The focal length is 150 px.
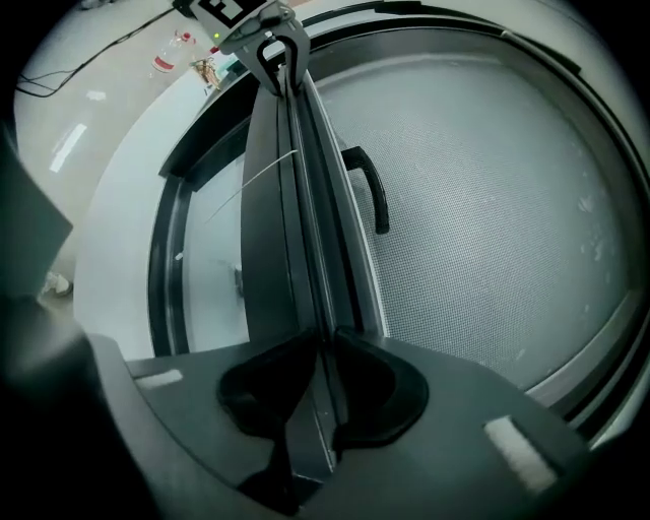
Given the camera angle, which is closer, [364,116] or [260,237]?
[260,237]

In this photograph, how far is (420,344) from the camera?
0.14 meters

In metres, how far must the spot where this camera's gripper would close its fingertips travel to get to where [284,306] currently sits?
0.03

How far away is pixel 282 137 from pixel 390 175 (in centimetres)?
14.3

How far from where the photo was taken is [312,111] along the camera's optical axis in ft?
0.48

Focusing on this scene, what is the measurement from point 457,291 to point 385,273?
9.3 cm

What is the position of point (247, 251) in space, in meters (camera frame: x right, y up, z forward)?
(-0.071, 0.001, 0.138)

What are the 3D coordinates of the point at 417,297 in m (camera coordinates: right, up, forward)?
(0.103, -0.049, 0.146)

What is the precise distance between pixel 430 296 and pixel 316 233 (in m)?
0.14

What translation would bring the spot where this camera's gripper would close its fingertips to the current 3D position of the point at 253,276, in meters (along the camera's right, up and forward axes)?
(-0.055, 0.031, 0.025)

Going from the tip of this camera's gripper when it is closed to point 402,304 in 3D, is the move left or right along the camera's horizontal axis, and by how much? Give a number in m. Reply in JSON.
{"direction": "right", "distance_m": 0.093}

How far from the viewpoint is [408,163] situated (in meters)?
0.18

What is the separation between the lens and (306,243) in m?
0.12

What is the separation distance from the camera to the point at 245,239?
141 mm

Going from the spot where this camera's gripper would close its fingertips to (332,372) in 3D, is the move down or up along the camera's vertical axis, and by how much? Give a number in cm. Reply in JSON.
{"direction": "down", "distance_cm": 4.0}

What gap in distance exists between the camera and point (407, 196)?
17.5cm

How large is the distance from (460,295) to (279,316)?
0.637 feet

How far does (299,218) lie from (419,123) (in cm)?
26.9

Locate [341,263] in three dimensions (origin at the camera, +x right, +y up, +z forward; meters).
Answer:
(0.015, -0.009, 0.116)

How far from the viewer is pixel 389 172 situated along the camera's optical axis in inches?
7.22

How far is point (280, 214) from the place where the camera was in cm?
13.2

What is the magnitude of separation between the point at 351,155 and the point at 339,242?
0.12 meters

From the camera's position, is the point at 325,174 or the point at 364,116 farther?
the point at 364,116

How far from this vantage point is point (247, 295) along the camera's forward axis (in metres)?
0.13
